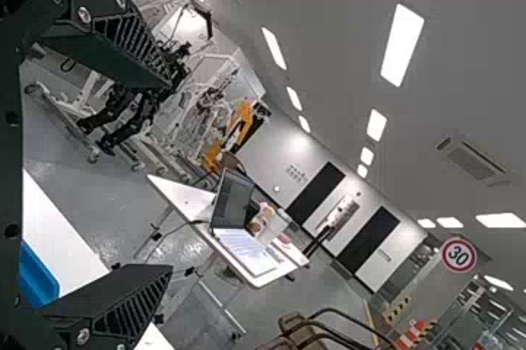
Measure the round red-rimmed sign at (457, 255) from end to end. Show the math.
Actual size: about 48.8 cm
Opposite edges: (441, 255), (477, 255)
Size in pixels = 477 - 441 = 36 px
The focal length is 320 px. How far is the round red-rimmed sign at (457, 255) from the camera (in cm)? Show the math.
Depth = focal length * actual size / size in pixels = 320 * 48.8 / 36 = 433.8 cm
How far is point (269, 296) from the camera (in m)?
3.421
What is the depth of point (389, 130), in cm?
508.8
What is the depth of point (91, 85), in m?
3.420
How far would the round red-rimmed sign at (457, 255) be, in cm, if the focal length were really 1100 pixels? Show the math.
Depth = focal length * actual size / size in pixels = 1100 * 48.8 / 36 = 1491.1 cm
